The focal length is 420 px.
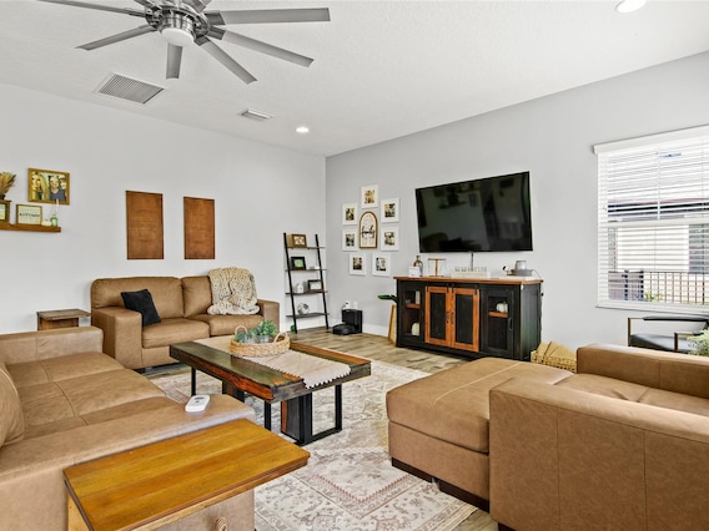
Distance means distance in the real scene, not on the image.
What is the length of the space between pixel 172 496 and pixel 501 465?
1.20m

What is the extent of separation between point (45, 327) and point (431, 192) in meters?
4.46

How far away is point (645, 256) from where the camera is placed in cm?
387

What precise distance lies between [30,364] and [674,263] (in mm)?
4997

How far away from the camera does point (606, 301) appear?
4.09 metres

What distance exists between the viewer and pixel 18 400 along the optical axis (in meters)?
1.44

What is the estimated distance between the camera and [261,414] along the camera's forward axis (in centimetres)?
301

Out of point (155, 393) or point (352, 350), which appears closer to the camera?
point (155, 393)

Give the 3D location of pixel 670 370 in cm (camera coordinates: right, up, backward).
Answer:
(156, -52, -208)

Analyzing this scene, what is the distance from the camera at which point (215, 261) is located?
5651 millimetres

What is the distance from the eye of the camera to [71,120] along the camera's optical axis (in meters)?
4.46

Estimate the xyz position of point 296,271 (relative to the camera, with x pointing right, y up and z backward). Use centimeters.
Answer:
(-91, -9, -661)

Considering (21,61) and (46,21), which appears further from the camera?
(21,61)

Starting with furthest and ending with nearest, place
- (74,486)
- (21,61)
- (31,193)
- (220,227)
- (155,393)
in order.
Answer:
(220,227) > (31,193) > (21,61) > (155,393) > (74,486)

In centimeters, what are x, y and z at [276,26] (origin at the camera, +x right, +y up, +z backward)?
(-56, 171, -301)

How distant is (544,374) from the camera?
2.34 meters

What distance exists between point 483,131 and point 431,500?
4.18 m

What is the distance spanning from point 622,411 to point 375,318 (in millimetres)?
4909

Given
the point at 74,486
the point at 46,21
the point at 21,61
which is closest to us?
the point at 74,486

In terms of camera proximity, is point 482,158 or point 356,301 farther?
point 356,301

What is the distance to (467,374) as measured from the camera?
2385 mm

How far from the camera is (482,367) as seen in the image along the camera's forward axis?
2.54m

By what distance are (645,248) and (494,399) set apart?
3.14 metres
